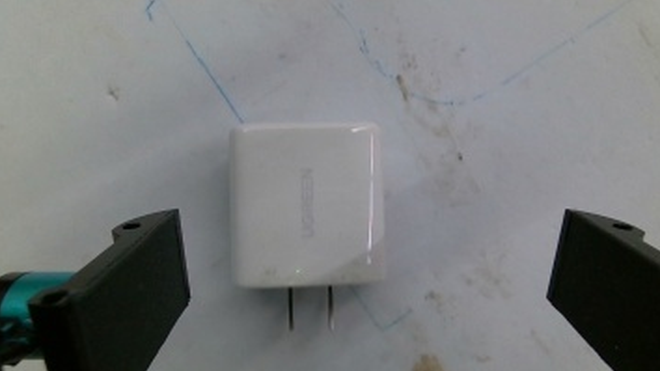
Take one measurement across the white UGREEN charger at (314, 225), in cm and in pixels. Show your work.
True span: about 4.5 cm
Edge pixels: (231, 228), (382, 224)
Span in pixels = sqrt((382 - 231)^2 + (228 - 224)^2) = 151 px
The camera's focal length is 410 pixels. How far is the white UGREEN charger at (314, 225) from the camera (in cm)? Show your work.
Distance = focal length * true span / span in pixels = 410 * 4.5 / 151 = 12.2 cm
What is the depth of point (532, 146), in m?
0.152
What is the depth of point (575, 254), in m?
0.095
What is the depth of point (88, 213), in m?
0.142
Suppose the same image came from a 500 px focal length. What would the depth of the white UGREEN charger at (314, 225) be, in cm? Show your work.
Distance = focal length * true span / span in pixels = 500 * 4.5 / 151 = 14.9 cm
